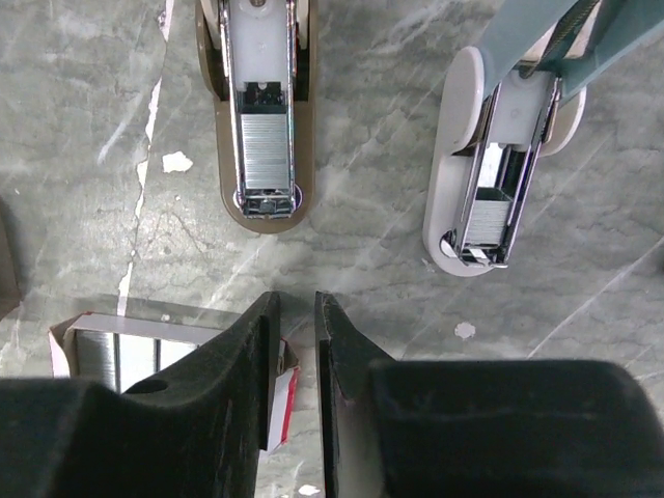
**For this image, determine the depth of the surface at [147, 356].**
Approximately 14.7 centimeters.

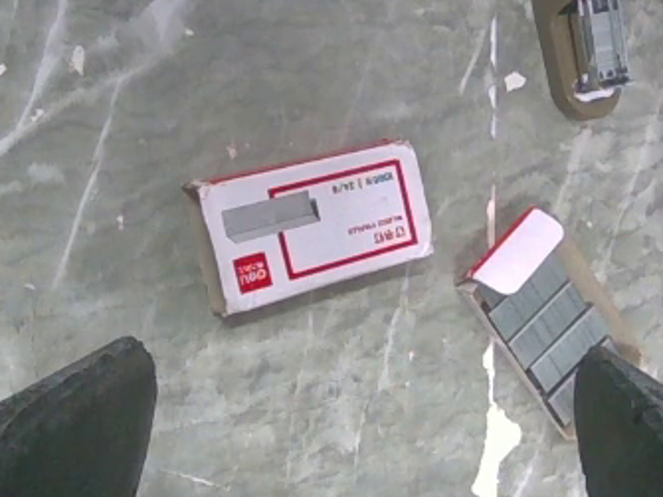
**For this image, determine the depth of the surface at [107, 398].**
Approximately 12.7 centimeters.

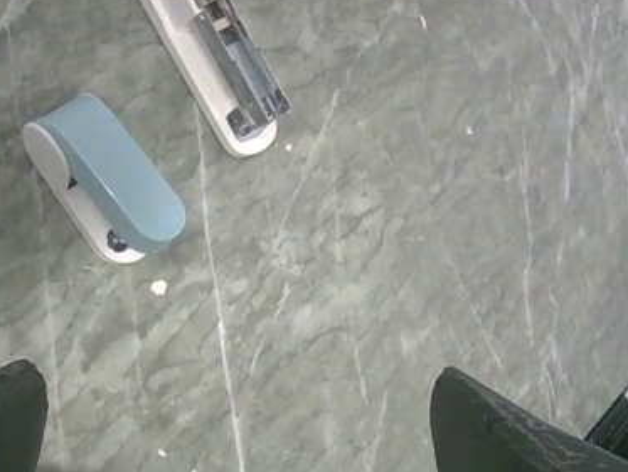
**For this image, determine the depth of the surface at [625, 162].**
Approximately 54.2 centimeters.

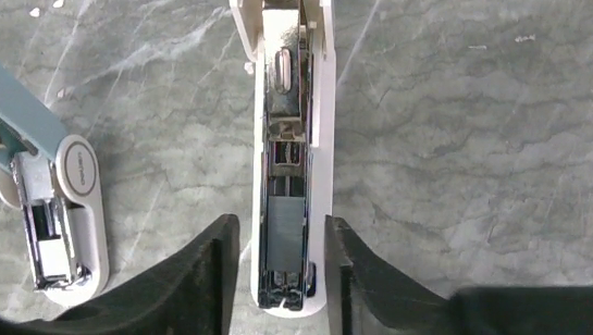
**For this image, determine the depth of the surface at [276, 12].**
Approximately 12.1 centimeters.

